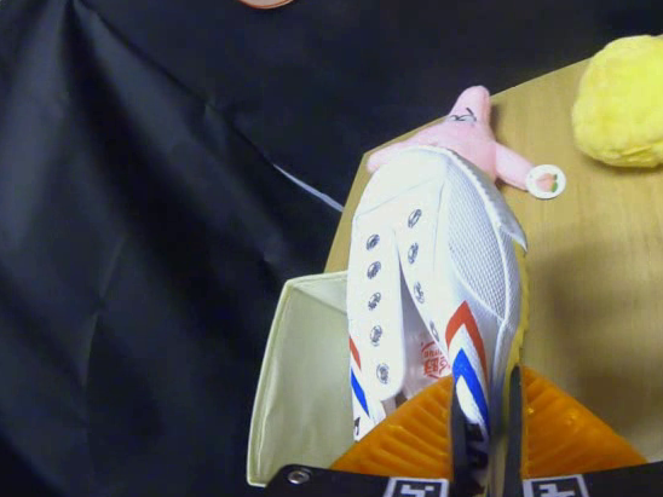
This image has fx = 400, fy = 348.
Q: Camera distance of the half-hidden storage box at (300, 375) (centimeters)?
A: roughly 43.7 cm
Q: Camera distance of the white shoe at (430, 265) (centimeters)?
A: roughly 13.8 cm
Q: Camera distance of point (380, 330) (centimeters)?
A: roughly 16.1 cm
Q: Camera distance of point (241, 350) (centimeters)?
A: roughly 94.8 cm
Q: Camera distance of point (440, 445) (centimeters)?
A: roughly 9.4 cm
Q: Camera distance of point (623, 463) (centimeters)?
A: roughly 6.4 cm
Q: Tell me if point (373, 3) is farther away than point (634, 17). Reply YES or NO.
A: YES
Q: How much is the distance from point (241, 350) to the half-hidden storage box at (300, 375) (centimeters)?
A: roughly 56.0 cm
